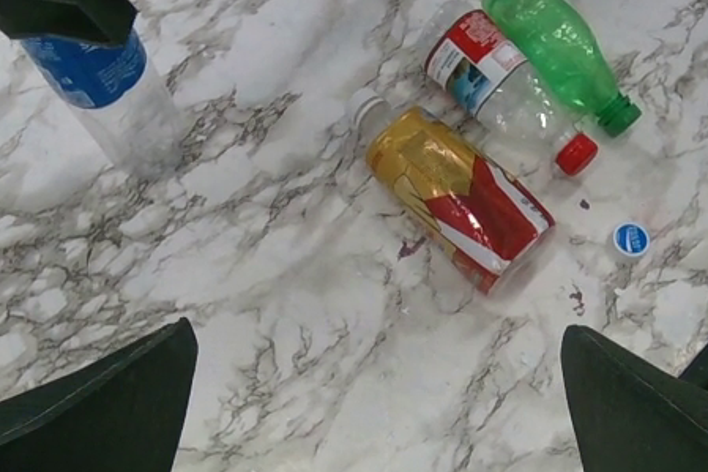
Which way should the gripper drift, left or right, to bump into the round blue-white cap at (629, 237)? Right
If you index the photo as a matrix with rows counted from the top, does the round blue-white cap at (629, 237) sit in an earlier row than the bottle at (529, 8)? No
Sweeping your eyes across from the right edge, would the bottle at (529, 8) be seen before or after the midpoint? Before
